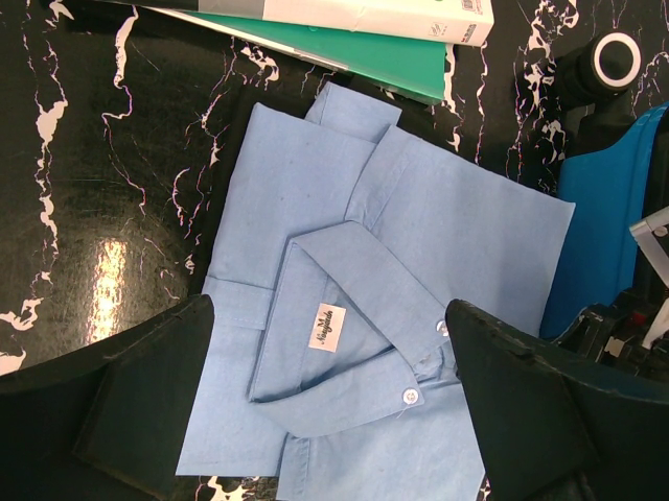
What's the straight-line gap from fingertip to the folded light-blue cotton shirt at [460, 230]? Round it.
My estimate: 21 cm.
